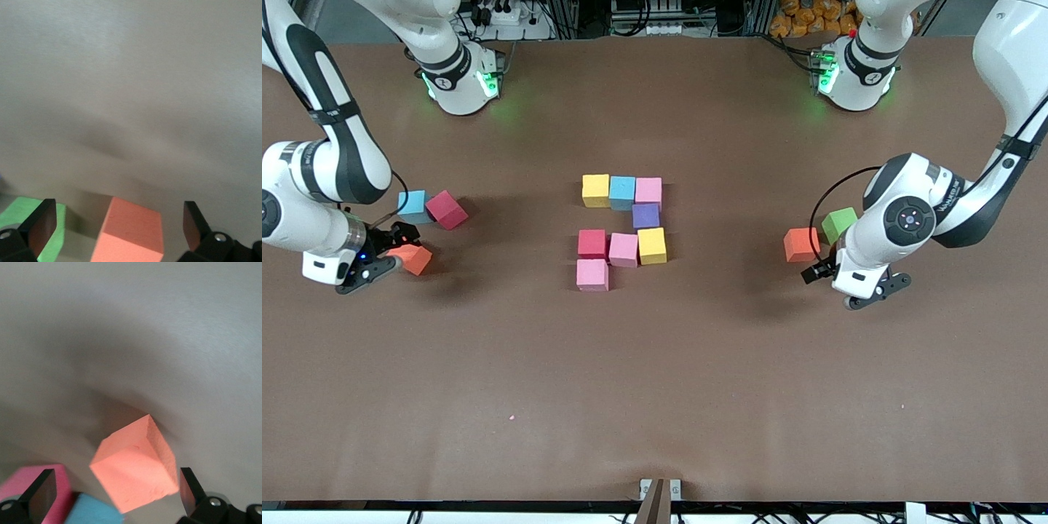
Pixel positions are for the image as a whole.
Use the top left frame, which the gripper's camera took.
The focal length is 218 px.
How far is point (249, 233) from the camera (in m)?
0.26
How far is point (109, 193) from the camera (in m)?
0.26
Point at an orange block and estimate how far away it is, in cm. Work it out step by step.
Position in the image: (129, 234)
Edges: (101, 228), (163, 249)
Size in the image = sqrt((163 - 101)^2 + (249 - 228)^2) = 65 px
Physical size: about 6.2 cm
Depth = focal length * physical size / size in the image = 218 * 6.2 / 65 = 20.8 cm
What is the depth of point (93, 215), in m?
0.27
